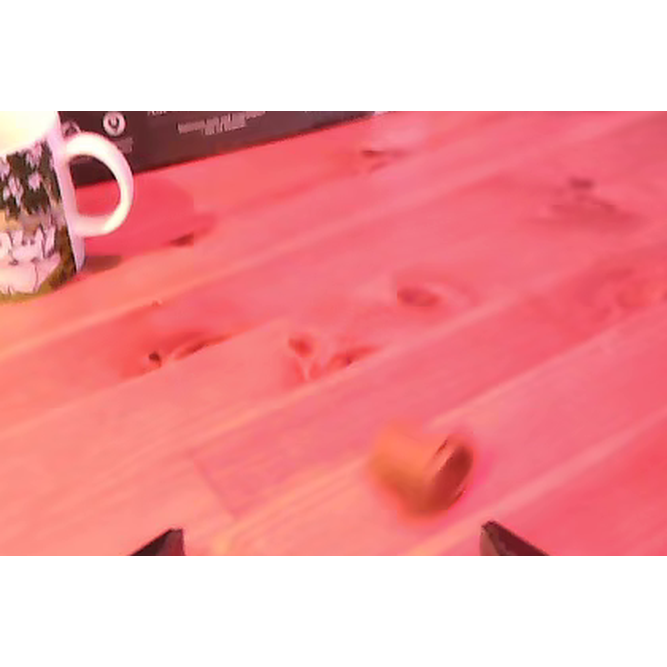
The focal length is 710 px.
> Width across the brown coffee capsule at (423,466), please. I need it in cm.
roughly 3.8 cm
